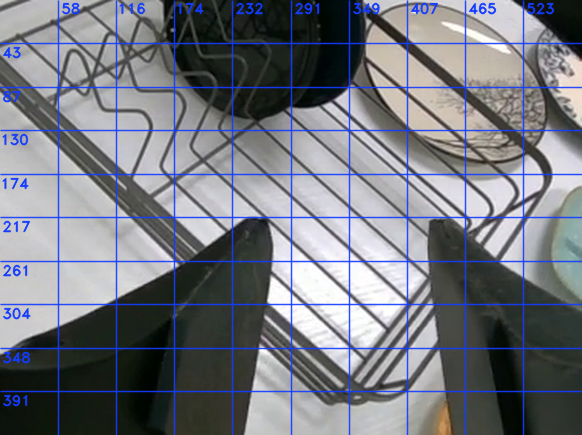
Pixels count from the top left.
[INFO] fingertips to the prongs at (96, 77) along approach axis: 279 mm.
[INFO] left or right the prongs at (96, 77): Left.
